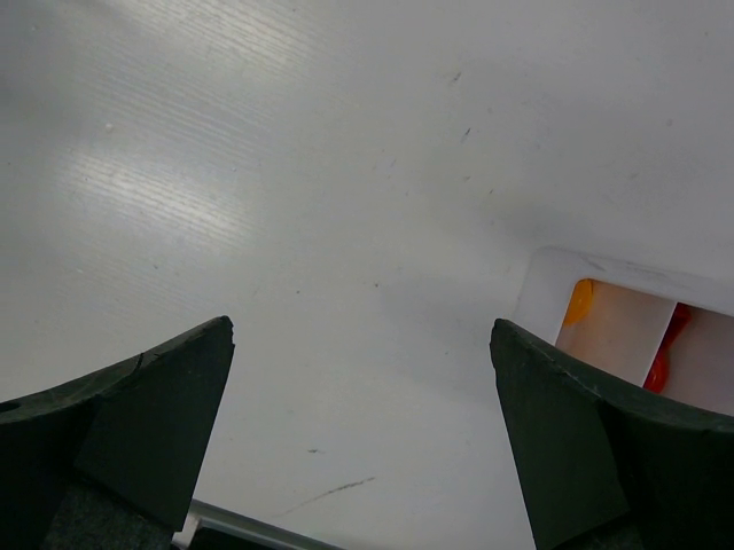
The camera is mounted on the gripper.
Q: Does the point at column 281, row 164 sit beyond the 20 in mark from the camera? Write 1 for yes and 0 for no.
A: 0
Q: Taking 22 in as the threshold, is the container at column 552, row 287 beyond it from the camera? Write 1 for yes and 0 for no.
A: 0
Q: what is distance between the point at column 442, row 368 and the point at column 310, row 345
In inches, please.
A: 4.1 in
Q: Is it the case that the point at column 177, row 68 is closer to the camera than the point at column 310, row 345? Write 1 for yes and 0 for no.
A: 1
Q: For the point at column 262, row 283 and the point at column 416, row 496, whose distance to the camera is larger?
A: the point at column 416, row 496
Q: Straight-line distance, the container at column 552, row 287 to the point at column 262, row 283, in inches?
A: 7.9 in
Q: How far off is the point at column 442, row 368 from whoever took this picture, in inches?
A: 13.9 in
